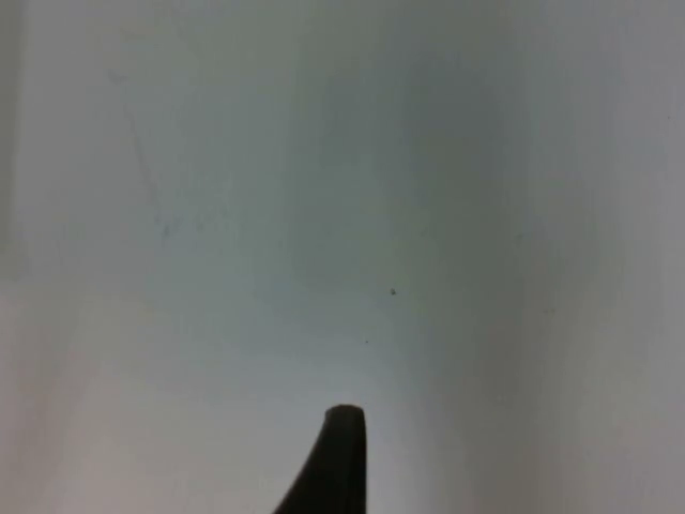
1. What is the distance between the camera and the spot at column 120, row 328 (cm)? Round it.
It's about 32 cm away.
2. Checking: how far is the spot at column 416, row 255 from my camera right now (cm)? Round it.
Depth: 31 cm.
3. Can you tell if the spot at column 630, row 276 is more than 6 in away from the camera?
yes
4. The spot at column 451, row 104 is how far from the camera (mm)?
It's 314 mm away.
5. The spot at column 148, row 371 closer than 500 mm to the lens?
yes
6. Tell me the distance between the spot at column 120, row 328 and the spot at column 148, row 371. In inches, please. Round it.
Close to 1 in.
